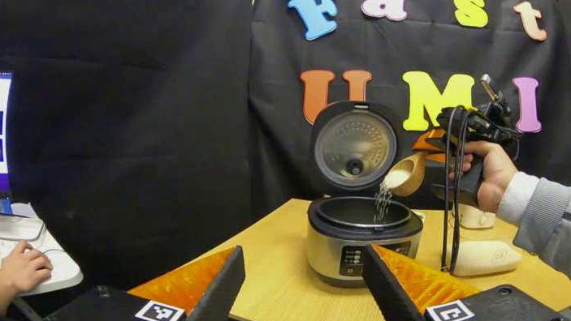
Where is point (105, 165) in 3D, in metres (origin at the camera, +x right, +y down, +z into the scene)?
(-0.613, 0.037, 0.730)

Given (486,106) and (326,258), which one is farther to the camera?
(326,258)

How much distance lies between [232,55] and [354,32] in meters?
0.600

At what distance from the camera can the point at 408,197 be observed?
1.037 metres

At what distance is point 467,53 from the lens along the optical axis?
91.3 cm

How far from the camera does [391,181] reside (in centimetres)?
48.1

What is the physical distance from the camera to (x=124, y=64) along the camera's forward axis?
714 millimetres

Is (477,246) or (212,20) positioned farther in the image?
(212,20)

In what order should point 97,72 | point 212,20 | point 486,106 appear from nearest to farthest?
point 486,106, point 97,72, point 212,20

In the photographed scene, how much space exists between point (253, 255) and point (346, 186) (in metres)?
0.304

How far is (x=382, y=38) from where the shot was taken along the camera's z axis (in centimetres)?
104.1

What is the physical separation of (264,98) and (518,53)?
53.17 inches

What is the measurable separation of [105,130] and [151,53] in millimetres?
354

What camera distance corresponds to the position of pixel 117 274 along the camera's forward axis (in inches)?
29.55

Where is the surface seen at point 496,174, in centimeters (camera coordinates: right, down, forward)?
(26.1, 2.8, 24.5)

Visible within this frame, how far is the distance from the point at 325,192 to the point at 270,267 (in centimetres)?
24.4

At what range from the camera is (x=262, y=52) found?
1.177m

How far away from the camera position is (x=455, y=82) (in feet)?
3.117

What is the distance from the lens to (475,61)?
906 millimetres

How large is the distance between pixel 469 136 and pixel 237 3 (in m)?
1.255

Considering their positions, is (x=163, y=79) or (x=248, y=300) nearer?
(x=248, y=300)

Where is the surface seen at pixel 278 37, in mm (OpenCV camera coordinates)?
(-50, -702, 1177)

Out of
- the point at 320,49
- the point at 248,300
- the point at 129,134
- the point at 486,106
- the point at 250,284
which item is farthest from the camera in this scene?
the point at 320,49
